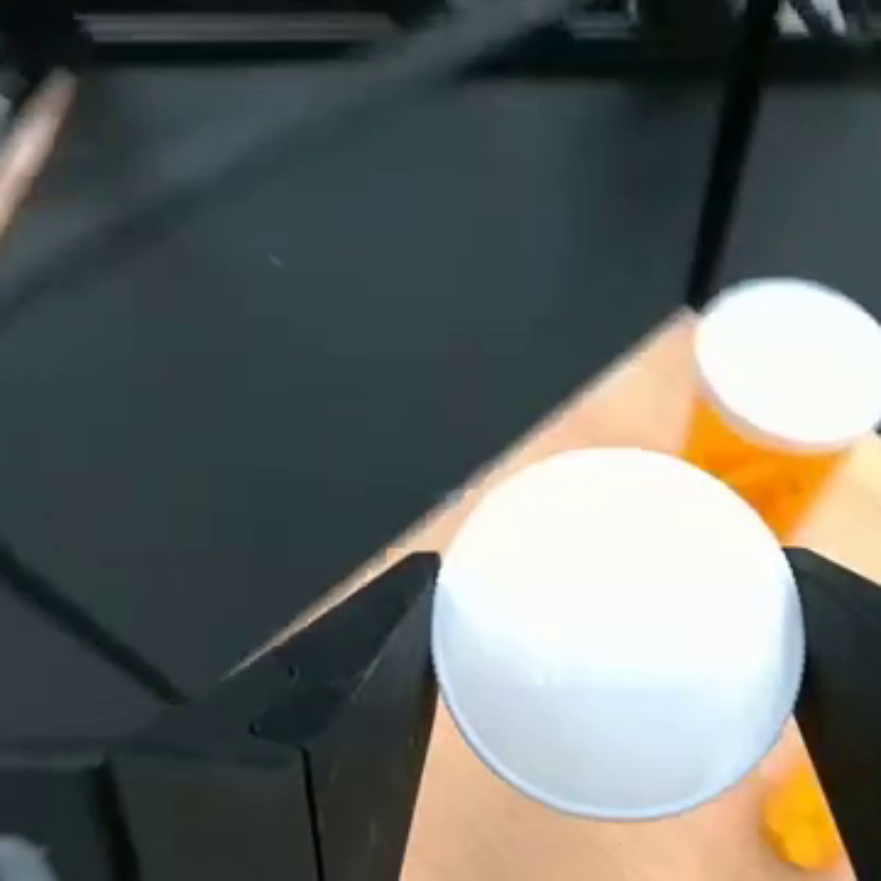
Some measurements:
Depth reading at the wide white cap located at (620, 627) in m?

0.091 m

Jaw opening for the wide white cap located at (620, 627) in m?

0.044 m

